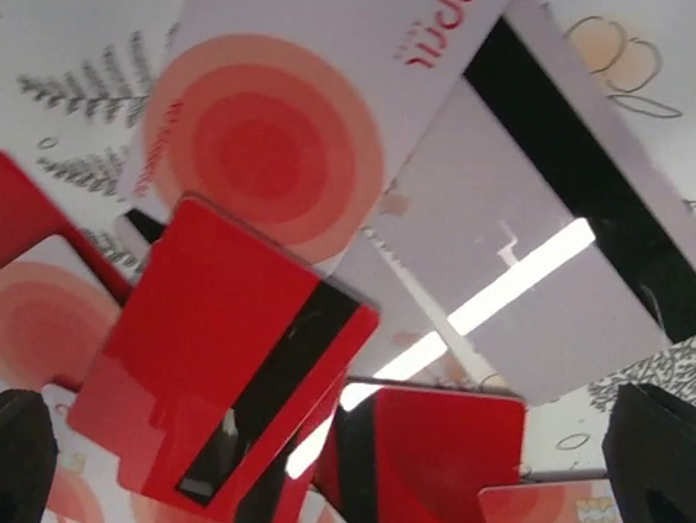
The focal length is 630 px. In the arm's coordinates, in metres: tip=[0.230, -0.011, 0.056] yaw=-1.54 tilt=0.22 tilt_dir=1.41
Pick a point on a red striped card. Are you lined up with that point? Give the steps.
Red striped card: pixel (220, 362)
Going straight down, the gripper lands at: (387, 263)
Error right in the image: about -0.042 m
Error up in the image: about -0.031 m
Image right, in the arm's axes = (cos(yaw), sin(yaw)) = (cos(-1.54), sin(-1.54)) = (0.031, -1.000)
Image up, in the arm's axes = (-sin(yaw), cos(yaw)) = (1.000, 0.031)
Move = error right * image right + error up * image up = -0.042 * (0.031, -1.000) + (-0.031) * (1.000, 0.031) = (-0.032, 0.041) m
New position = tip + move = (0.230, -0.011) + (-0.032, 0.041) = (0.198, 0.030) m
Distance to move = sqrt((-0.032)^2 + 0.041^2) = 0.052 m
Lined up (within 0.02 m)? 0.052 >= 0.02, so no
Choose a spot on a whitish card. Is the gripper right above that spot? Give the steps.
Whitish card: pixel (315, 91)
Going straight down, the gripper lands at: (387, 263)
Error right in the image: about -0.015 m
Error up in the image: about 0.039 m
Image right, in the arm's axes = (cos(yaw), sin(yaw)) = (cos(-1.54), sin(-1.54)) = (0.031, -1.000)
Image up, in the arm's axes = (-sin(yaw), cos(yaw)) = (1.000, 0.031)
Move = error right * image right + error up * image up = -0.015 * (0.031, -1.000) + 0.039 * (1.000, 0.031) = (0.039, 0.016) m
New position = tip + move = (0.230, -0.011) + (0.039, 0.016) = (0.269, 0.005) m
Distance to move = sqrt(0.039^2 + 0.016^2) = 0.042 m
Lined up (within 0.02 m)? 0.042 >= 0.02, so no
